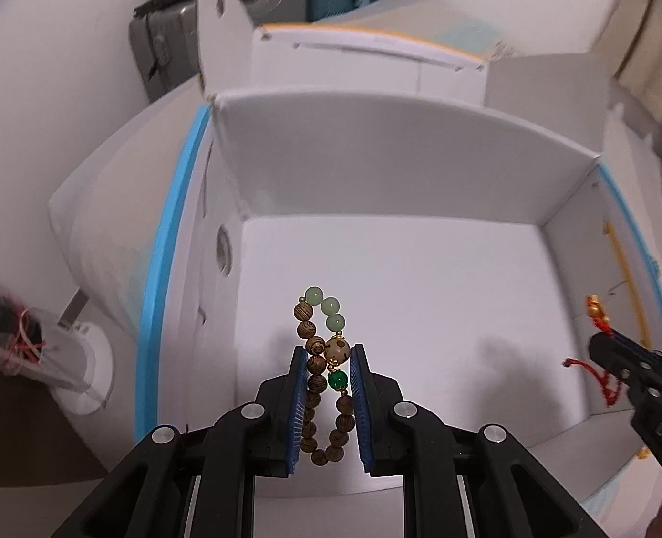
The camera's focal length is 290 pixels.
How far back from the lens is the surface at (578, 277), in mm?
Approx. 221 millimetres.

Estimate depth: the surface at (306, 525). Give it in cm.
Approx. 14.0 centimetres.

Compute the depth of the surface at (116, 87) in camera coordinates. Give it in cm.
Approx. 50.9 centimetres.

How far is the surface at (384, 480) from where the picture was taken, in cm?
Approx. 15.9 centimetres.

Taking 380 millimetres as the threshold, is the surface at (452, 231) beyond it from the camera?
No.

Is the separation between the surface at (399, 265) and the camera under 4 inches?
No.

